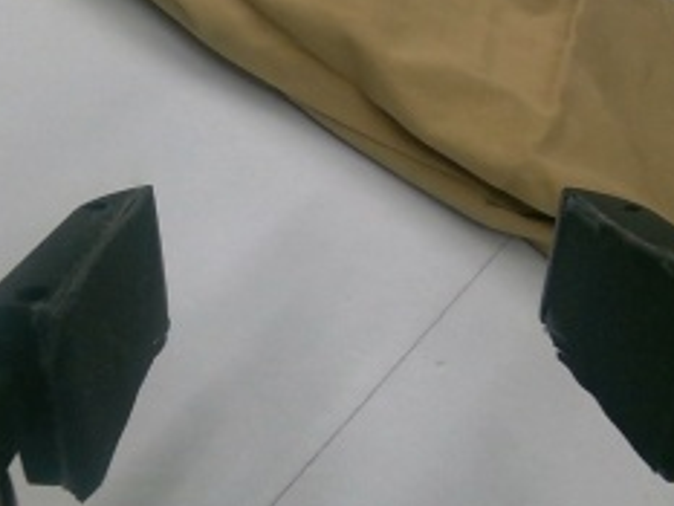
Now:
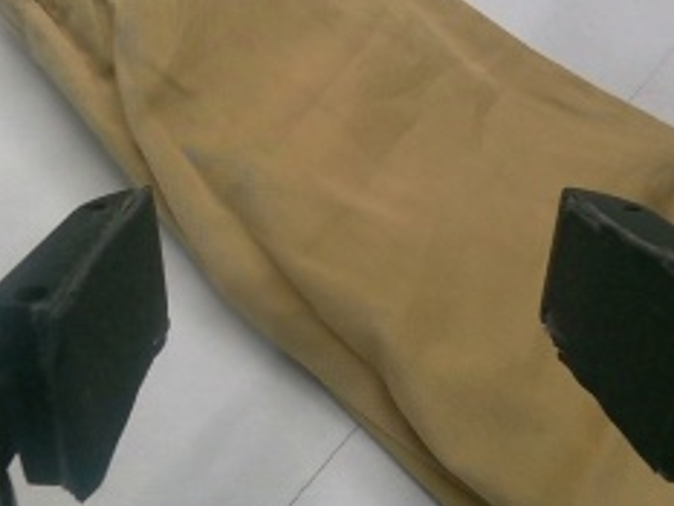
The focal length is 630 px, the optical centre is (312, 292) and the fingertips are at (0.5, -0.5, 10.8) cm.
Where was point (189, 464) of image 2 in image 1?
[189, 435]
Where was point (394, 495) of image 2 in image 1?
[401, 473]
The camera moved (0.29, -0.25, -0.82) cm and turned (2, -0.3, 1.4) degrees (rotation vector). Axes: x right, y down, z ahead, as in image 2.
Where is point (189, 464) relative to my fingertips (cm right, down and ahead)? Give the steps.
Same point in image 1: (189, 435)
Lens distortion: small
Without the rotation = (189, 435) rotated by (-2, 0.3, -1.4) degrees = (195, 461)
Disparity in x = 195 − 189 = 6 px, too small to triangulate
Depth by eye ≈ 15.5 cm
Right of the camera = (x − centre x) × depth ÷ focal length = (189 − 312) × 15.5 ÷ 630 = -3.0 cm
Down from the camera = (y − centre y) × depth ÷ focal length = (464 − 292) × 15.5 ÷ 630 = 4.2 cm
Offset = (right, down, depth) − fingertips = (-3.0, 4.2, 15.5) − (0.5, -0.5, 10.8) = (-3.5, 4.7, 4.7) cm
Would the fingertips close on that exact spot? no
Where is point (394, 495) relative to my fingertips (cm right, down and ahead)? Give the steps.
Same point in image 1: (401, 473)
Lens distortion: small
Without the rotation = (401, 473) rotated by (-2, 0.3, -1.4) degrees = (410, 495)
Disparity in x = 410 − 394 = 16 px
Pixels from centre = 410 − 312 = 98 px
Depth = (focal length × move right − pixels from centre × move ahead) ÷ disparity = (630 × 0.29 − 98 × (-0.82)) ÷ 16 = (182.7 − (-80.36)) ÷ 16 = 263.06 ÷ 16 = 16.4 cm
Right of the camera = (x − centre x) × depth ÷ focal length = (394 − 312) × 16.4 ÷ 630 = 2.1 cm
Down from the camera = (y − centre y) × depth ÷ focal length = (495 − 292) × 16.4 ÷ 630 = 5.3 cm
Offset = (right, down, depth) − fingertips = (2.1, 5.3, 16.4) − (0.5, -0.5, 10.8) = (1.6, 5.8, 5.6) cm
Would the fingertips close on that exact spot? no
